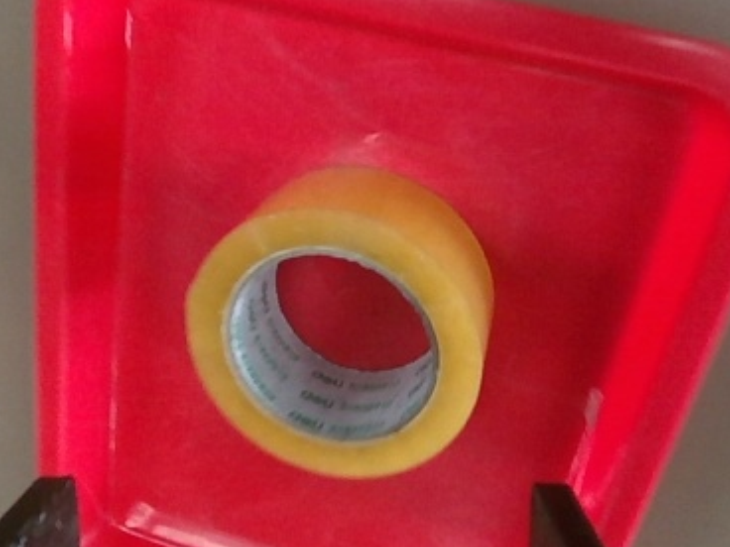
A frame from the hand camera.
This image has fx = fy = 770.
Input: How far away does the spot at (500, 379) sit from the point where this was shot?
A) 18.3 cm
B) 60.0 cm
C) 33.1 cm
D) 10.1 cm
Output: C
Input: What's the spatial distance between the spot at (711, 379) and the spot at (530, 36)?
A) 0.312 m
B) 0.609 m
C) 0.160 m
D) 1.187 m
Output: C
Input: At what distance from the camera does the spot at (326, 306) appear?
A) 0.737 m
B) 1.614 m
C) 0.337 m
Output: C
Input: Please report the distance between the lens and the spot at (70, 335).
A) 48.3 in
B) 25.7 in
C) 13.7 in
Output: C
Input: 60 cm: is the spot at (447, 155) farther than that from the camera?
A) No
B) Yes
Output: A
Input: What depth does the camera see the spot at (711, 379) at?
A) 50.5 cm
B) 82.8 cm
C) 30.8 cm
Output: C
